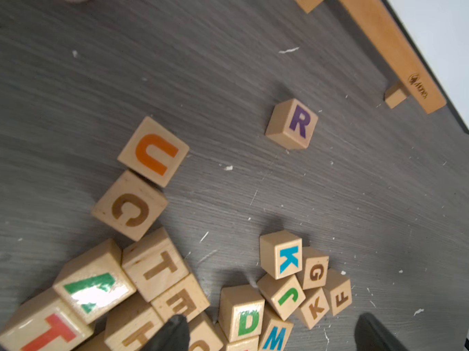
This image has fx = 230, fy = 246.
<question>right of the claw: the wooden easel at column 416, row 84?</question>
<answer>yes</answer>
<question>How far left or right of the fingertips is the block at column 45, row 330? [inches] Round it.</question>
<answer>left by 5 inches</answer>
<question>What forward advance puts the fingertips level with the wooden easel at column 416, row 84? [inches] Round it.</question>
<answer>approx. 8 inches</answer>
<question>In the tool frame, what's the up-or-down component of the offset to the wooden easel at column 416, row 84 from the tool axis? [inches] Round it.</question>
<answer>up by 3 inches</answer>
